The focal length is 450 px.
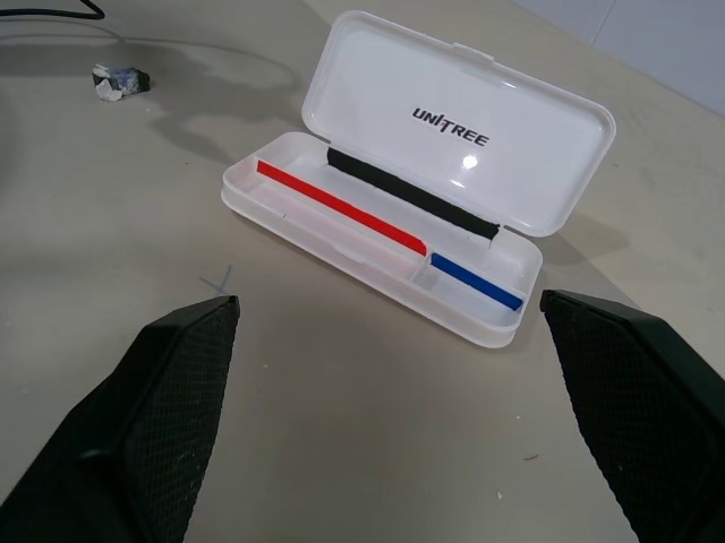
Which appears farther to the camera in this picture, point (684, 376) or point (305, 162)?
point (305, 162)

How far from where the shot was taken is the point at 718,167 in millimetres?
462

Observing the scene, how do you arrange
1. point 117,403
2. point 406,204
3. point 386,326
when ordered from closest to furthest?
point 117,403 → point 386,326 → point 406,204

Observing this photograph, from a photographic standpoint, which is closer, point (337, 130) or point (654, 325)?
point (654, 325)

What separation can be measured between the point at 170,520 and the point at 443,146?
0.271 meters

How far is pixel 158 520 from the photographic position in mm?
62

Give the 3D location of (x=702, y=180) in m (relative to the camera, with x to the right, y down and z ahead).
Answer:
(0.345, -0.092, 0.439)

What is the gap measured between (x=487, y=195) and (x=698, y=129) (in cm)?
42.3

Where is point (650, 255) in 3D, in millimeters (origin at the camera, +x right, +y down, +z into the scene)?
(225, -13, 338)

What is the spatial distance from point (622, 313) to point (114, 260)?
0.814 ft

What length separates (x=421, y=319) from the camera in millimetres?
252

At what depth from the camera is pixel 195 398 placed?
7.6 centimetres

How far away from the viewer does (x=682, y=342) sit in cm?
6.9

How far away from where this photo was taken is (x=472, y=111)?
11.03 inches

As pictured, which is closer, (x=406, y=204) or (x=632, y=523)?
(x=632, y=523)

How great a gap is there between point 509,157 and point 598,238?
120 mm

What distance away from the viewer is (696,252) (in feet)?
1.146

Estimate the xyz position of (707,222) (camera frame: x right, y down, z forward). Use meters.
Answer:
(0.307, -0.044, 0.385)

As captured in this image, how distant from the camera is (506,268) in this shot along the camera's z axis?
289mm

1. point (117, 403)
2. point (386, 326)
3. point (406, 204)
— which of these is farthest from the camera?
point (406, 204)

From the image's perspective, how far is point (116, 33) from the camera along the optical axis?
431 mm
